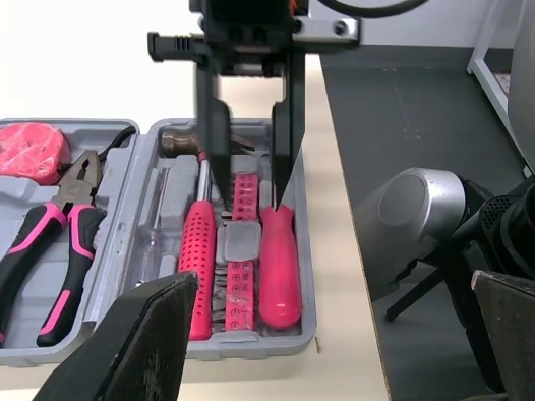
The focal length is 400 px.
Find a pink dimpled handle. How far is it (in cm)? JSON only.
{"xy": [195, 256], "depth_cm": 24.2}
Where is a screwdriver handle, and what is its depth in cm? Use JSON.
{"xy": [279, 307], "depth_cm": 22.1}
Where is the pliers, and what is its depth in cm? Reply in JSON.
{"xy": [71, 208], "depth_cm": 26.9}
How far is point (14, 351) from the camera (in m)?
0.20
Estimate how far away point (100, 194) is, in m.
0.27
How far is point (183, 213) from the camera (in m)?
0.27
